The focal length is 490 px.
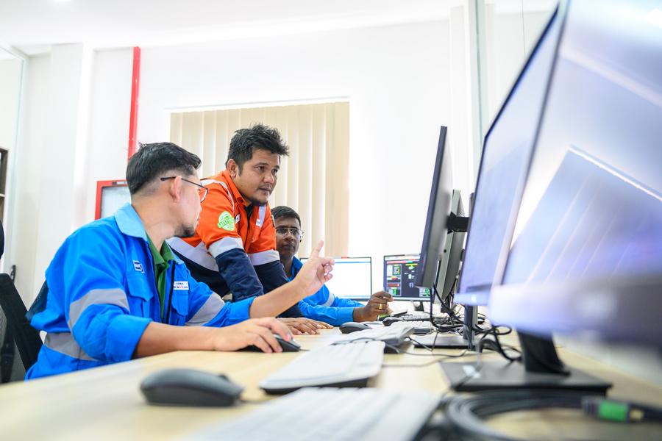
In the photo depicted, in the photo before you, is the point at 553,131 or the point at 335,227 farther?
the point at 335,227

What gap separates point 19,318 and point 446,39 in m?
3.96

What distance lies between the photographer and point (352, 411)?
1.50 ft

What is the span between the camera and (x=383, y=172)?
4.29 m

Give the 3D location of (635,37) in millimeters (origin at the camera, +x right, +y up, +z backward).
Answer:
(528, 317, -847)

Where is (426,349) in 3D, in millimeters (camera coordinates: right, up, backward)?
(218, -296, -1119)

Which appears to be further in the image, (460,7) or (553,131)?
(460,7)

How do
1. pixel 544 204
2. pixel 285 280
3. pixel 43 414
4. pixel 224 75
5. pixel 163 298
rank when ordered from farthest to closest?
pixel 224 75
pixel 285 280
pixel 163 298
pixel 544 204
pixel 43 414

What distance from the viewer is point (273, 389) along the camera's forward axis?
604mm

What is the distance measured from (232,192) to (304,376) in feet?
5.15

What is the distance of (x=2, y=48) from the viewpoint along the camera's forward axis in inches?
183

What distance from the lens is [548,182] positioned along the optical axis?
74cm

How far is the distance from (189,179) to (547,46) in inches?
47.4

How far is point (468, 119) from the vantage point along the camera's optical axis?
392cm

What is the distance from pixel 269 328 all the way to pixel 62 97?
4.55 m

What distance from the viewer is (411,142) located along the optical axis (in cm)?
426

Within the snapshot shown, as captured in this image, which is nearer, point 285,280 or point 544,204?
point 544,204

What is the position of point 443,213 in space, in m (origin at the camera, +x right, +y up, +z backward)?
(0.27, 0.02, -1.16)

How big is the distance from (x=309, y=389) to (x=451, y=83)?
3944 millimetres

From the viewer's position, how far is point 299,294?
5.19 feet

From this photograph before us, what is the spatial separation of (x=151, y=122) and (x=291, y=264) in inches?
103

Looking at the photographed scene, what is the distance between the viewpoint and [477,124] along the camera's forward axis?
3248mm

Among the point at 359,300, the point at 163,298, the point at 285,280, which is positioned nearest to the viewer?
the point at 163,298
